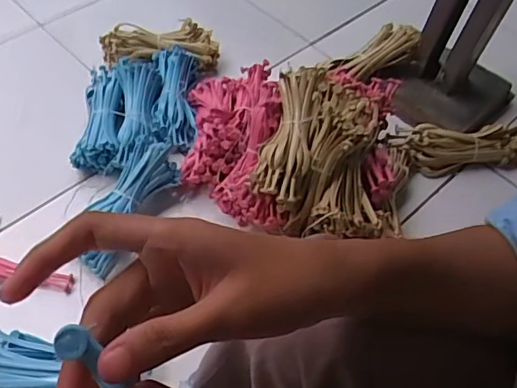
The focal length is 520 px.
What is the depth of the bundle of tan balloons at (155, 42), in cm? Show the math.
Edges: (99, 38), (219, 47)
True size ≈ 23.1 cm
Apparent size = √((219 - 99)² + (47 - 38)²) = 120 px
Depth = focal length · true size / apparent size = 520 · 23.1 / 120 = 100.1 cm
